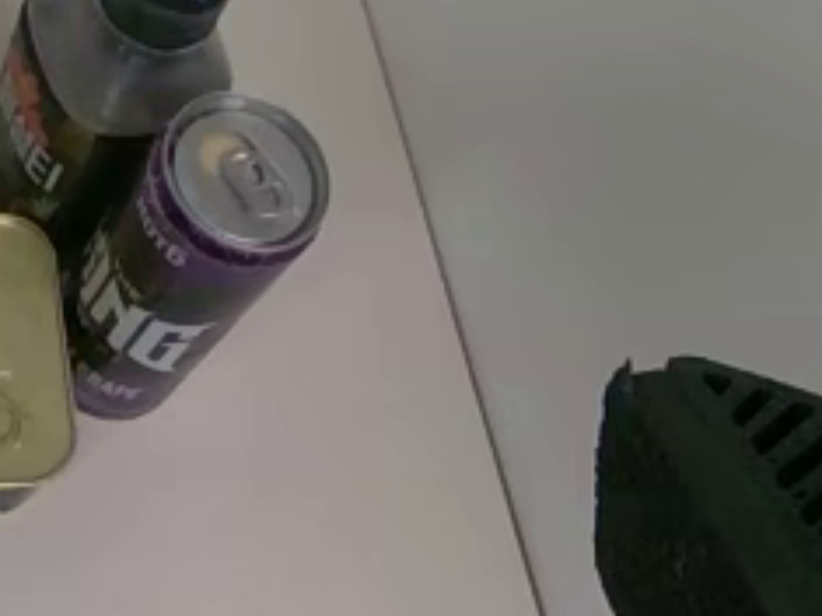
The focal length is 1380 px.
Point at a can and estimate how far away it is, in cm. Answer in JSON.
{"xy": [236, 190], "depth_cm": 41.3}
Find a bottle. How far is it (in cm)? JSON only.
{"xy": [117, 50], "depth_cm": 43.3}
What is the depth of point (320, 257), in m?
0.597
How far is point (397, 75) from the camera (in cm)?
64.4
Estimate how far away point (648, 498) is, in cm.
10.3
